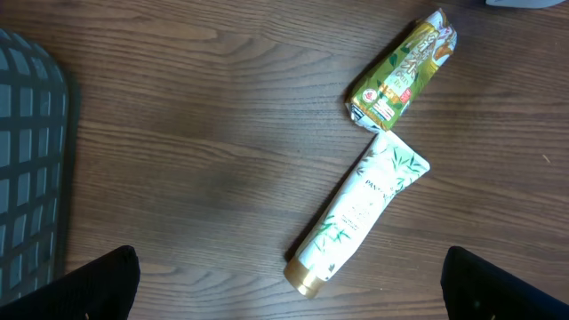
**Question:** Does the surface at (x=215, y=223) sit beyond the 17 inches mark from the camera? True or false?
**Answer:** False

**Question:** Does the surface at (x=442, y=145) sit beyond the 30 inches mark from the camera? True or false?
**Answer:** False

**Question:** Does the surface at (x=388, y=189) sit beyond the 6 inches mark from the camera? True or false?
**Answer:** True

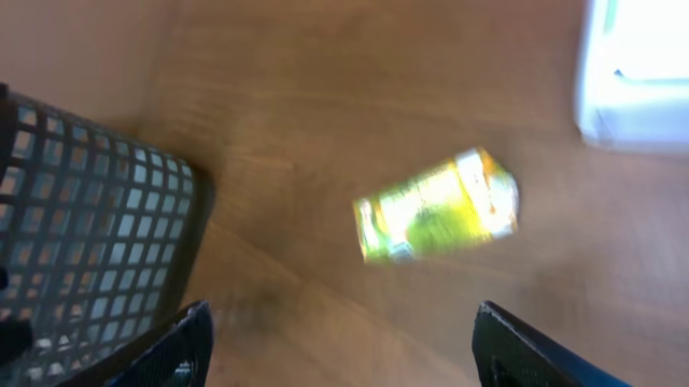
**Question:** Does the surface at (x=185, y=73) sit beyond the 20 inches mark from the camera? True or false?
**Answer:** True

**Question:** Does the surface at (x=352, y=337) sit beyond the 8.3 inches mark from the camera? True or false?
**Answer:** True

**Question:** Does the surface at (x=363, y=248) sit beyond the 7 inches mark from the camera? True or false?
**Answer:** True

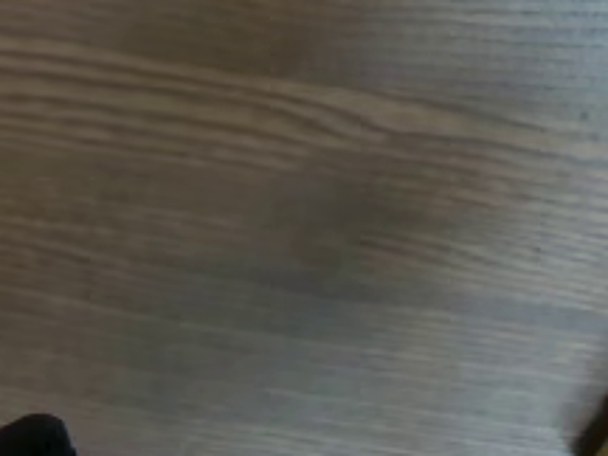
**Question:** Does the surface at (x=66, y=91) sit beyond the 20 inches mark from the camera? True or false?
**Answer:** False

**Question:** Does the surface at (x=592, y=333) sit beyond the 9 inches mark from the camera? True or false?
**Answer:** True

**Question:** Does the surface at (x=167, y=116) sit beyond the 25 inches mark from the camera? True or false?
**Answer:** False

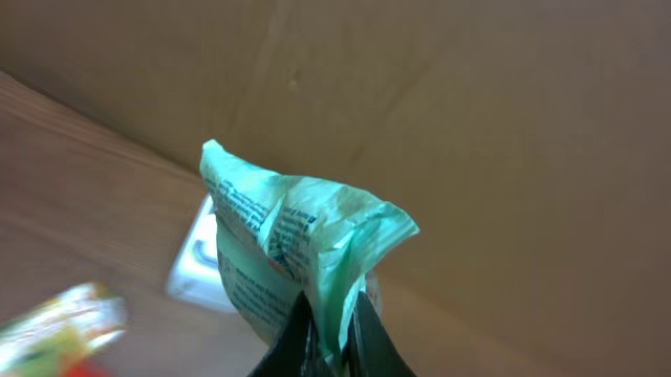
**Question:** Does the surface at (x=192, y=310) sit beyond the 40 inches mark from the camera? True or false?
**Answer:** False

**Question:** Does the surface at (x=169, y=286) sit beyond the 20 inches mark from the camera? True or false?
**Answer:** False

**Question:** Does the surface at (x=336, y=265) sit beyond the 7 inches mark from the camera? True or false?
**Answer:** False

